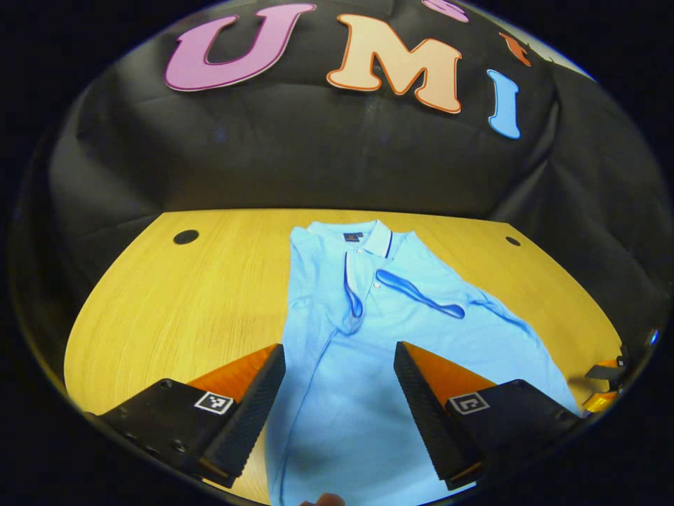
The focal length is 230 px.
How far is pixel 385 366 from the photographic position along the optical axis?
19.4 centimetres

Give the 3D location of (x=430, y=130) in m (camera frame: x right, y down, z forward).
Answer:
(0.214, -0.323, 0.414)

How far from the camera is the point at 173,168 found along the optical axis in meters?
0.363

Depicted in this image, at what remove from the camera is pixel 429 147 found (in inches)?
17.44

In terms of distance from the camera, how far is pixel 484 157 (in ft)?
1.542

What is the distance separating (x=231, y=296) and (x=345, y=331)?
0.151 meters

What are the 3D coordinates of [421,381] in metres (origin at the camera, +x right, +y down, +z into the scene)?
(0.043, 0.074, 0.091)

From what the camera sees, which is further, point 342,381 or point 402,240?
point 402,240

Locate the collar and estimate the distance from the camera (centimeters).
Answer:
(366, 237), 42.2 centimeters

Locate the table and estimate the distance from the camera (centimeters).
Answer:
(187, 309), 22.9 centimeters

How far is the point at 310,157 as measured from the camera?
42.6 centimetres

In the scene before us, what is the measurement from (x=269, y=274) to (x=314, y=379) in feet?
0.585

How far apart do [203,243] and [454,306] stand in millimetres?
425

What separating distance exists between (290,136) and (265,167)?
9.0 cm

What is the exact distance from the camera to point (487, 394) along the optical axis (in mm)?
61

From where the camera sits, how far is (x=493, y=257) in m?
0.409

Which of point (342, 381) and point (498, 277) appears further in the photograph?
point (498, 277)

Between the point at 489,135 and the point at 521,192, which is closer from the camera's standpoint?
the point at 489,135

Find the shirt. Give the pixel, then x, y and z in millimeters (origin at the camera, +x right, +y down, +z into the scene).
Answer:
(342, 338), at (5, 102, 222)

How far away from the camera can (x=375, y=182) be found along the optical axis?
1.603 feet
